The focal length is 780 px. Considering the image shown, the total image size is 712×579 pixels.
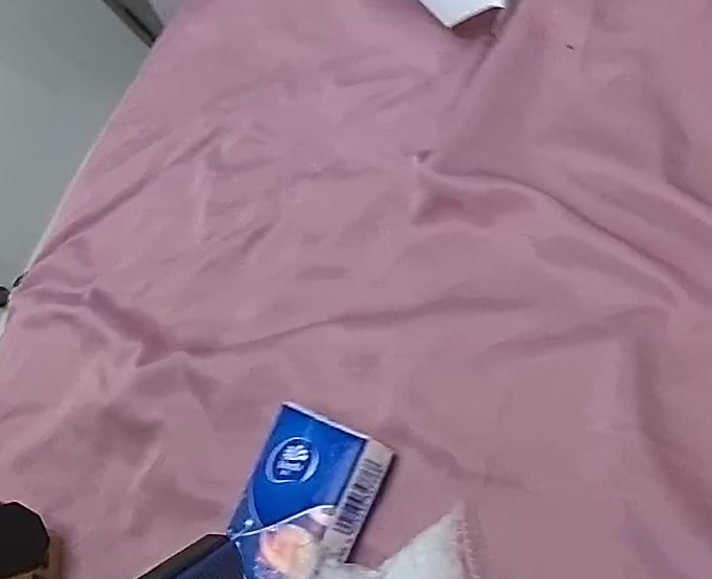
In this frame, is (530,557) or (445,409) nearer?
(530,557)

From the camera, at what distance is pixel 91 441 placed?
0.412 meters

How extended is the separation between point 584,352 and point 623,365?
17 mm

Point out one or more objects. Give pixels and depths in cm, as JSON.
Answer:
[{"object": "tissue pack", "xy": [309, 493], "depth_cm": 27.3}]

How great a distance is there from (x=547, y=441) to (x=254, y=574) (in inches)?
4.66

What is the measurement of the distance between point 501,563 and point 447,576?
0.022 metres

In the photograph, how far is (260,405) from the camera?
34.0cm

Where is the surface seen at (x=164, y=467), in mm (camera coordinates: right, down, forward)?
(-94, 83, 360)

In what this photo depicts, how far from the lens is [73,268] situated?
52.8 centimetres

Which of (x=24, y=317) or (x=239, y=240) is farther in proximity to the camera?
(x=24, y=317)

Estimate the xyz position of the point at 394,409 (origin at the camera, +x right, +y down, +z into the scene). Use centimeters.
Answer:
(1.4, 4.5, 29.3)

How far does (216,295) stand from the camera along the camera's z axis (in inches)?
15.97

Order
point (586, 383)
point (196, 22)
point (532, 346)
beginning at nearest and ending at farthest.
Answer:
1. point (586, 383)
2. point (532, 346)
3. point (196, 22)

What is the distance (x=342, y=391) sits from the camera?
1.028 feet

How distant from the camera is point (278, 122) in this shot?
46.3 centimetres

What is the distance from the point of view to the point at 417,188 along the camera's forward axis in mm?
356

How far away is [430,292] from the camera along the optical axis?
1.042 ft

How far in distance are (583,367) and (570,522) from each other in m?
0.055
